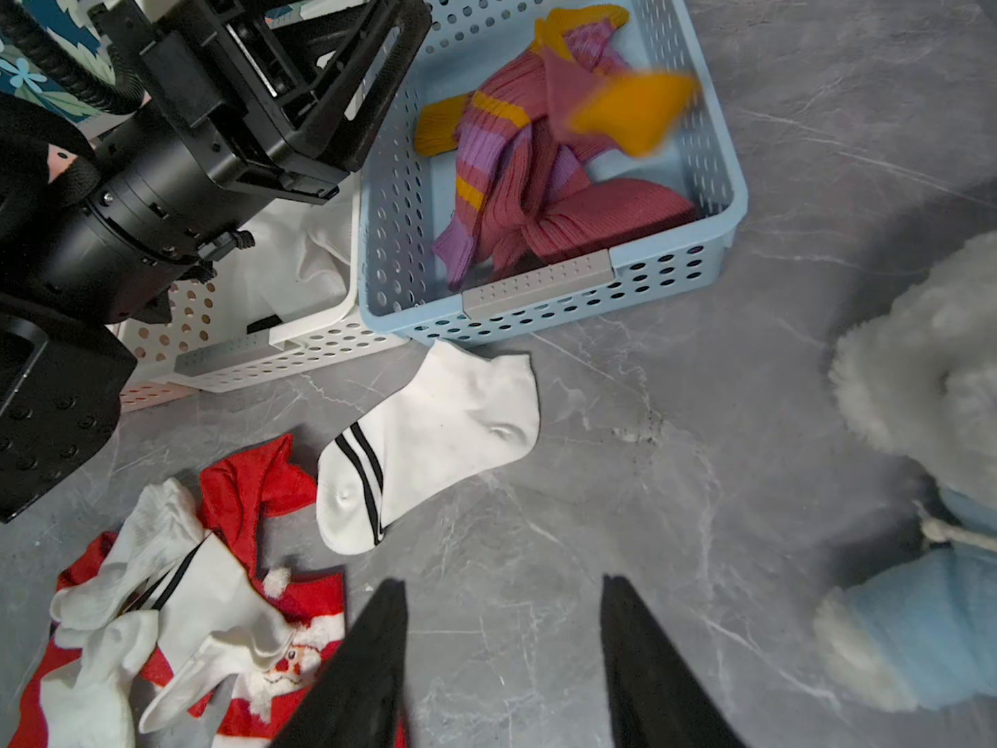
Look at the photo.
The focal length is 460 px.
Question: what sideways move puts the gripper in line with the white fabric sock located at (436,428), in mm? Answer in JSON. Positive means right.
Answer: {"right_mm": -39}

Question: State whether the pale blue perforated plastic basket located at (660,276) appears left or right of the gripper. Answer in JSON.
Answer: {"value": "right"}

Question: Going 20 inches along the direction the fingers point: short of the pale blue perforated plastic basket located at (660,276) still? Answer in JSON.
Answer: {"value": false}

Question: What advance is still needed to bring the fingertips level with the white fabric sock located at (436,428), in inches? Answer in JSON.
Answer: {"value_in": 7.8}

